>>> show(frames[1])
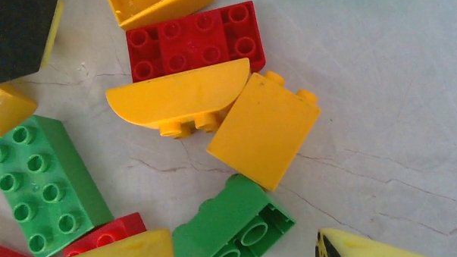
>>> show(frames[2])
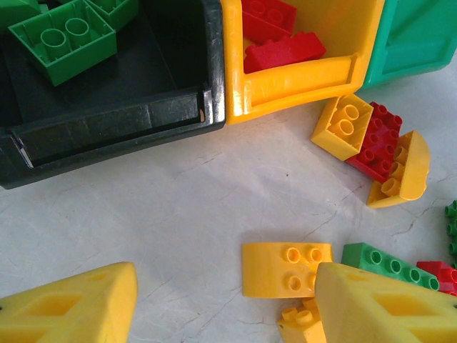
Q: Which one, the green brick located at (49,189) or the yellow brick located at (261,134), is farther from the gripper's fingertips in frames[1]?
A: the green brick
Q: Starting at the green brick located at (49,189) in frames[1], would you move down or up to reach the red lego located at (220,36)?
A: up
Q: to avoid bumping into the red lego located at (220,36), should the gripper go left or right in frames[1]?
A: right
